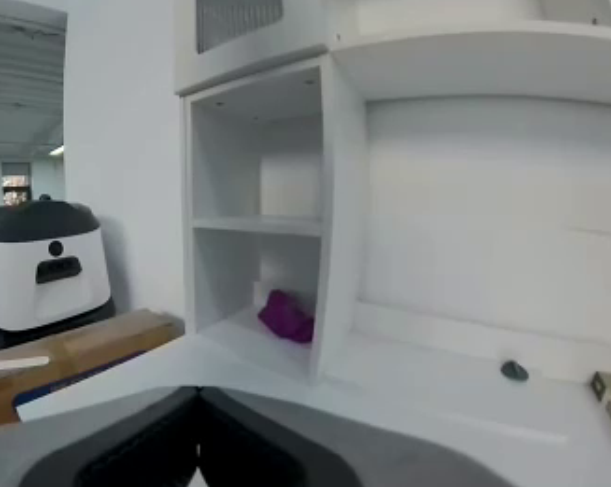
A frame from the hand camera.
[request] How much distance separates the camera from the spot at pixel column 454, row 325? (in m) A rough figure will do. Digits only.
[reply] 0.56
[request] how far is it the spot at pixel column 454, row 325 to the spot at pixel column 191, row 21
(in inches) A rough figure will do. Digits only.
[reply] 30
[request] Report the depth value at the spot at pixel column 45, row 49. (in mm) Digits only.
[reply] 1450
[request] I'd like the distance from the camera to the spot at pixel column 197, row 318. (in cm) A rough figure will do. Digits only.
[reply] 54
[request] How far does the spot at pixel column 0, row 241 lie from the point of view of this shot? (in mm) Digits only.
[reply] 493
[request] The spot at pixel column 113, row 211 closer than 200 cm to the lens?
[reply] Yep.
